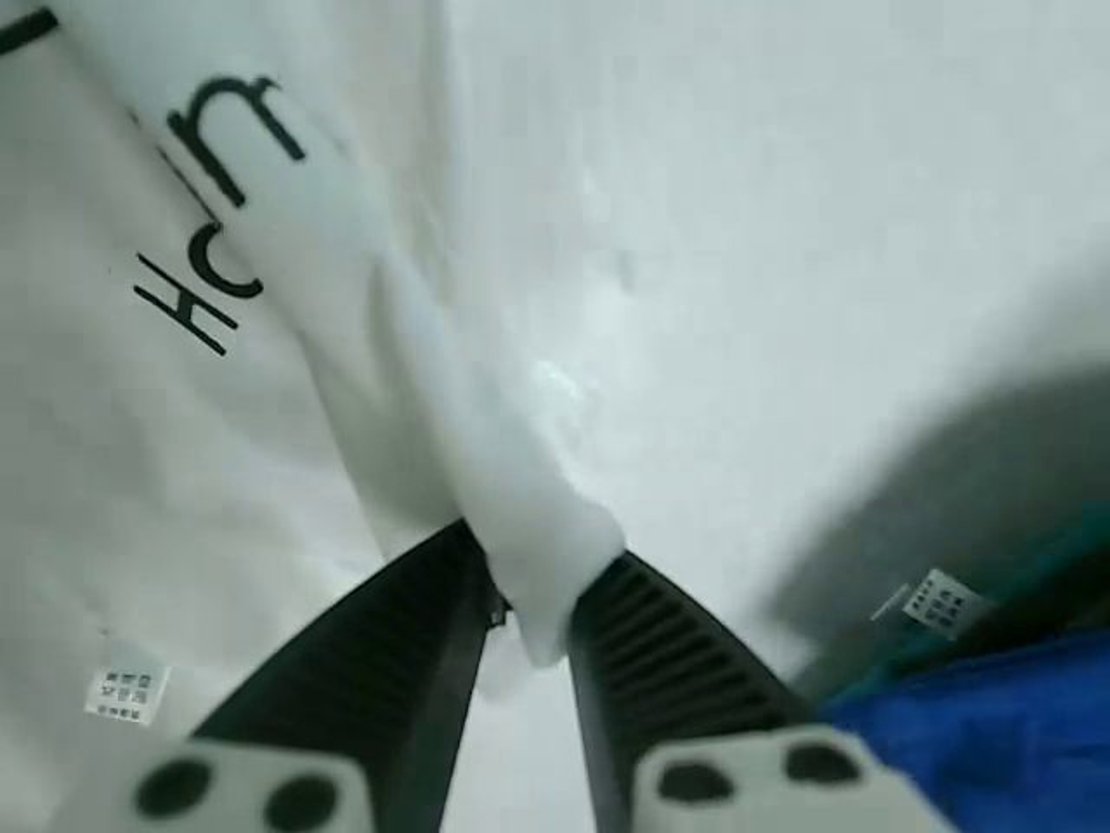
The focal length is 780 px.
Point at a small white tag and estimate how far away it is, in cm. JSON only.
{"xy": [946, 606], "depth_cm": 18.1}
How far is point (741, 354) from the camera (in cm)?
16.3
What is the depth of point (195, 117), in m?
0.139
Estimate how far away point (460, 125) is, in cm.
14.5
